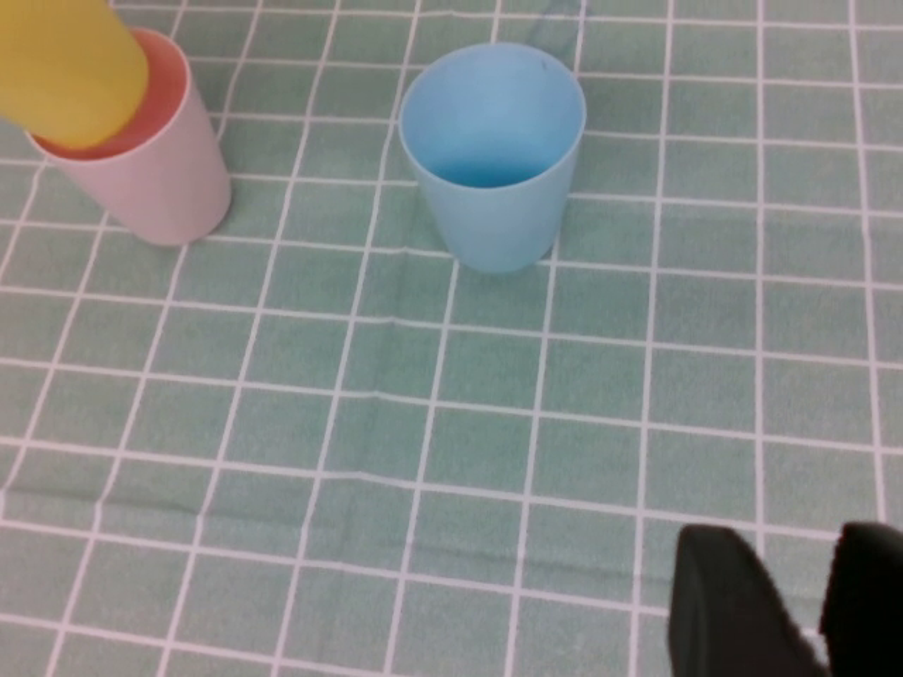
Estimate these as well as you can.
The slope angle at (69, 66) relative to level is 84°.
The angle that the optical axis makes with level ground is 65°.
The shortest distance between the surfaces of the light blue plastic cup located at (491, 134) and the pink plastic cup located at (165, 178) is 0.093m.
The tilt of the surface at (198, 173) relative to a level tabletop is 83°.
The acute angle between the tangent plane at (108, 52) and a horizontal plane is 88°.
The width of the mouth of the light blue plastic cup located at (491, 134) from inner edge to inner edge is 0.072m.
